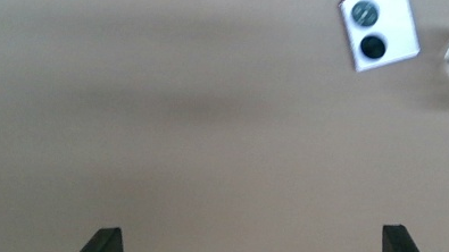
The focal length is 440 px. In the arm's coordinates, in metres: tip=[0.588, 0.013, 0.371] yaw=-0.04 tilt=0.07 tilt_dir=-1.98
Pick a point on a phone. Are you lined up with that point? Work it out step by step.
Phone: pixel (377, 26)
Spot straight below the gripper: (277, 68)
Offset right in the image ≈ 0.118 m
Offset up in the image ≈ 0.049 m
Image right, in the arm's axes = (cos(yaw), sin(yaw)) = (cos(-0.04), sin(-0.04)) = (0.999, -0.040)
Image up, in the arm's axes = (-sin(yaw), cos(yaw)) = (0.040, 0.999)
Move = offset right * image right + offset up * image up = 0.118 * (0.999, -0.040) + 0.049 * (0.040, 0.999) = (0.120, 0.044) m
New position = tip + move = (0.588, 0.013) + (0.120, 0.044) = (0.708, 0.057) m
Distance to move = sqrt(0.120^2 + 0.044^2) = 0.128 m
Lined up (within 0.02 m)? 0.128 >= 0.02, so no
